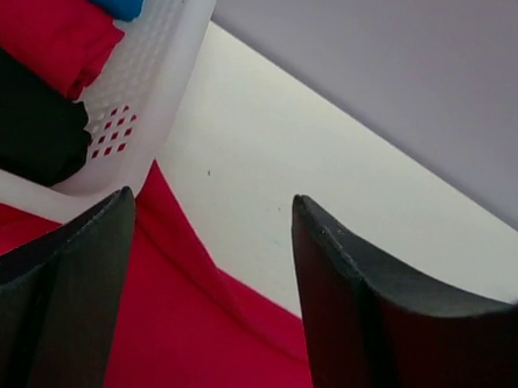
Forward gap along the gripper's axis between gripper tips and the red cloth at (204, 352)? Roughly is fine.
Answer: I'd say 2 centimetres.
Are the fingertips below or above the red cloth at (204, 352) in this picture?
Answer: In the picture, the fingertips are above the red cloth at (204, 352).
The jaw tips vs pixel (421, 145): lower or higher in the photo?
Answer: The jaw tips are lower in the photo.
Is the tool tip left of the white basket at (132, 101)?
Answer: no
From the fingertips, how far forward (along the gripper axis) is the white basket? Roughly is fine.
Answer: Roughly 12 centimetres ahead of the tips.
